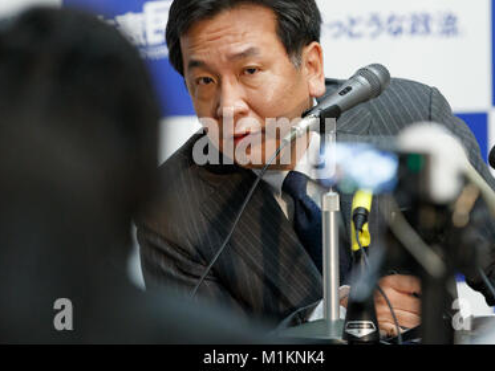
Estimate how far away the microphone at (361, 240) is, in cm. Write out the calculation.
Edges: (362, 190), (361, 343)
True size across the line of sight ≈ 14.5 cm
Apparent size = √((362 − 361)² + (343 − 190)²) = 153 px
Focal length ≈ 1980 px
Distance from the camera = focal length × true size ÷ apparent size = 1980 × 14.5 ÷ 153 = 187.6 cm
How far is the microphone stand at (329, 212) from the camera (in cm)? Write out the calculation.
Edges: (290, 172), (286, 337)
True size across the line of sight ≈ 16.5 cm
Apparent size = √((290 − 286)² + (337 − 172)²) = 165 px
Distance from the camera = focal length × true size ÷ apparent size = 1980 × 16.5 ÷ 165 = 198.0 cm
